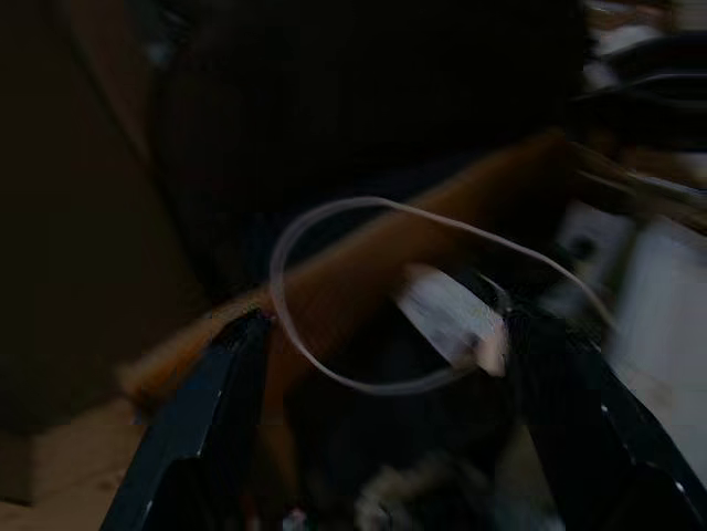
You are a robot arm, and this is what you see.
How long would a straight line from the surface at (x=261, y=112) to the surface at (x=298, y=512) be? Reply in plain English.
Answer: approx 0.340 m
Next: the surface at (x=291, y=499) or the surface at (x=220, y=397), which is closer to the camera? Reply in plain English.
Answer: Pretty sure it's the surface at (x=220, y=397).
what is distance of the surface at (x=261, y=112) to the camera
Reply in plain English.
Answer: About 0.345 m from the camera.
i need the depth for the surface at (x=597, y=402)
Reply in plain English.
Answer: 0.075 m or so.
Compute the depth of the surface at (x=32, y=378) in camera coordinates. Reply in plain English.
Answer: Maybe 0.797 m.
